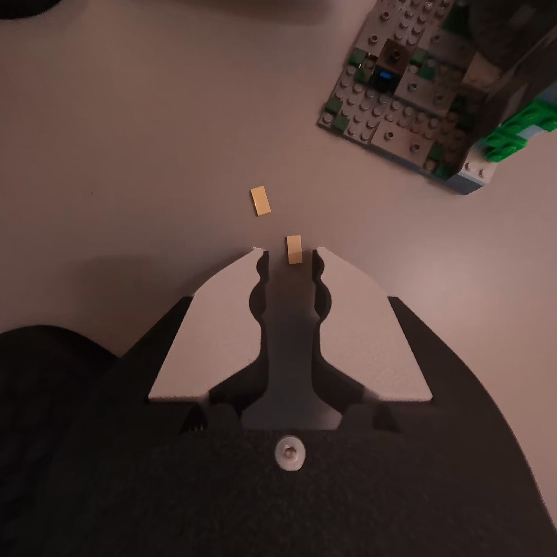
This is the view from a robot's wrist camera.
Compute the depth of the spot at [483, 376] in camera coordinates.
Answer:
Approximately 14.4 centimetres.
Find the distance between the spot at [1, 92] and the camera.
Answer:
Approximately 16.1 centimetres.
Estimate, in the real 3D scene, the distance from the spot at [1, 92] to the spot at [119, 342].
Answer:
Approximately 16.5 centimetres.
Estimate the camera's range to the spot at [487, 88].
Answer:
Approximately 14.0 centimetres.
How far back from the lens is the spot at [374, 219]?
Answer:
Approximately 14.9 centimetres.
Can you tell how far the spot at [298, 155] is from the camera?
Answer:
Approximately 15.2 centimetres.
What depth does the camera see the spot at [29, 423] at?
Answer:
Approximately 13.7 centimetres.
